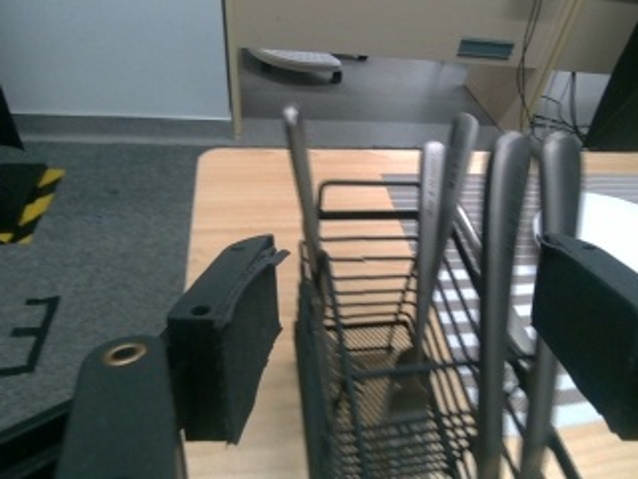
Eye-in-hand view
<question>How much more distant from the viewpoint is pixel column 359, row 230 than pixel column 423, row 328, in cm? Tell me briefly.</question>
<answer>Something like 18.3 cm.</answer>
<question>Compare pixel column 188, row 218 with pixel column 573, row 292: which one is closer to the camera? Tell me briefly.</question>
<answer>Pixel column 573, row 292 is nearer.</answer>
<question>For my depth test, please say which of pixel column 228, row 162 and pixel column 186, row 144 is the farther object. Tell me briefly.</question>
<answer>That's pixel column 186, row 144.</answer>
<question>Pixel column 423, row 328 to pixel column 188, row 218, how far, in cm? Tell me briefly.</question>
<answer>The distance is about 115.1 cm.</answer>
<question>So is pixel column 288, row 336 further from the camera than 50 cm, would you say?</question>
<answer>No</answer>
<question>What distance separates pixel column 573, row 292 from pixel column 359, row 230, in cm? Tell me briefly.</question>
<answer>It's about 33.3 cm.</answer>
